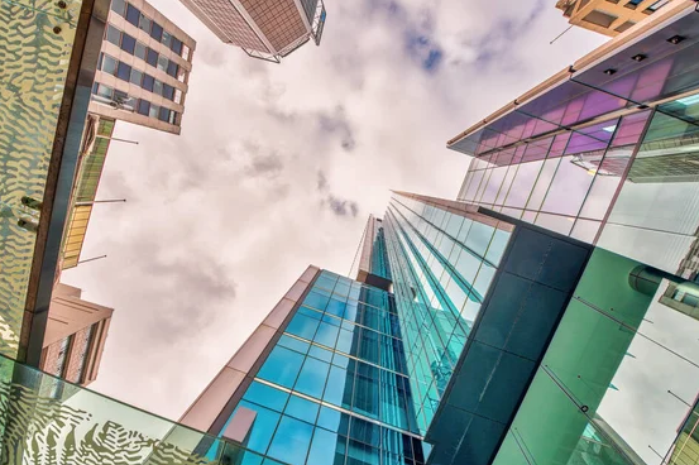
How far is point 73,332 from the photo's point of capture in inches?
890

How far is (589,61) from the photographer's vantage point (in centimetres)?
921

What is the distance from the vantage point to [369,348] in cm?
2135

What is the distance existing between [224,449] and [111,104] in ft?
116

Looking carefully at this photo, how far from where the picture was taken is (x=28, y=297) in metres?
6.31

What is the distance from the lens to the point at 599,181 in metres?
10.2

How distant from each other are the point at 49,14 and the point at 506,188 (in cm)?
1738

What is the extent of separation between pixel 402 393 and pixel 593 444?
11.1 meters

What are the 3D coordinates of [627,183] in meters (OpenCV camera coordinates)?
(7.69, -1.34, 9.01)

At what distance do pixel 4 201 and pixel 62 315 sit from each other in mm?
22297

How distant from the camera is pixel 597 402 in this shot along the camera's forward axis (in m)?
8.33

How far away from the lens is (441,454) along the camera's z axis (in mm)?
11733

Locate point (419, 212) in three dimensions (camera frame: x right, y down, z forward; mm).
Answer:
(7319, -2034, 34516)

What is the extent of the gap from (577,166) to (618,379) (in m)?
7.10

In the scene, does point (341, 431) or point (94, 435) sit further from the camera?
point (341, 431)

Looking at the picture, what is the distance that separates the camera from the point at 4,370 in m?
5.58

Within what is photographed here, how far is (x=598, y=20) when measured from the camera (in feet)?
117

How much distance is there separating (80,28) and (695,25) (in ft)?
37.6

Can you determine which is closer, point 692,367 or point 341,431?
point 692,367

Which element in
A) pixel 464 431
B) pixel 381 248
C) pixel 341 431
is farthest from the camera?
pixel 381 248

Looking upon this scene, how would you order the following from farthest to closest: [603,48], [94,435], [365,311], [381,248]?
[381,248] → [365,311] → [603,48] → [94,435]

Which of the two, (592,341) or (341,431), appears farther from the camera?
(341,431)

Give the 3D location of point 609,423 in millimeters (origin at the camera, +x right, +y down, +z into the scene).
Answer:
(6191, 4545, 7778)
